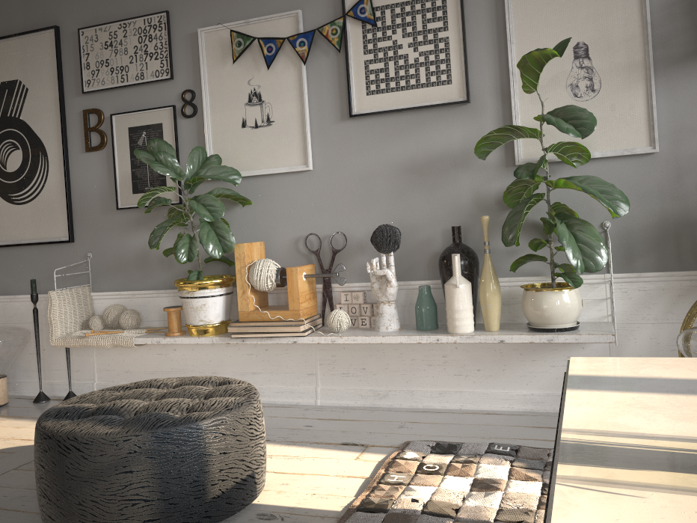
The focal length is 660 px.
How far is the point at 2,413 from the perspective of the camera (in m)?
3.59

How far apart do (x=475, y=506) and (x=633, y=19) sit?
2030mm

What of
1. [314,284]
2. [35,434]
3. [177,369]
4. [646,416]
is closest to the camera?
[646,416]

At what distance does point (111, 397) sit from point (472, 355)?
5.15 ft

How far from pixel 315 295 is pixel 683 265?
1.63m

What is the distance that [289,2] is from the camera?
10.6 ft

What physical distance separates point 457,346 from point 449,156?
2.88 ft

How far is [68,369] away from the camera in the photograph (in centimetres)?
374

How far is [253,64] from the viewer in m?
3.30

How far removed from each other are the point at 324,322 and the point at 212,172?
2.97ft

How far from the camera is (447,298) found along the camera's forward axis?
9.16 ft

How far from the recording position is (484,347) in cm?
304

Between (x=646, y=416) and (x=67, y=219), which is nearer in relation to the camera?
(x=646, y=416)

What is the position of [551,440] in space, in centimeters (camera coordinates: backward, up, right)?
(-258, -68, 78)

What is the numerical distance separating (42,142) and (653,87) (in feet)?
10.6

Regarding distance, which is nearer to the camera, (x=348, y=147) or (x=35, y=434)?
(x=35, y=434)

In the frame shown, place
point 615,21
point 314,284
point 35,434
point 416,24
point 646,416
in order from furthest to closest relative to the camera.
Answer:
point 314,284 > point 416,24 > point 615,21 > point 35,434 > point 646,416

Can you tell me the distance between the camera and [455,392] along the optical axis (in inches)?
122

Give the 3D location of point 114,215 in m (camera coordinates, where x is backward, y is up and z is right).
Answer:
(-3.69, 0.26, -1.31)

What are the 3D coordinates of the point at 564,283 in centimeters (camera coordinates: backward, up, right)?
(-281, -9, 92)

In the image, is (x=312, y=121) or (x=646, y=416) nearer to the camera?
(x=646, y=416)

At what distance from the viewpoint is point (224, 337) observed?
3151 mm

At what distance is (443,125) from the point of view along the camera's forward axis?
9.92ft
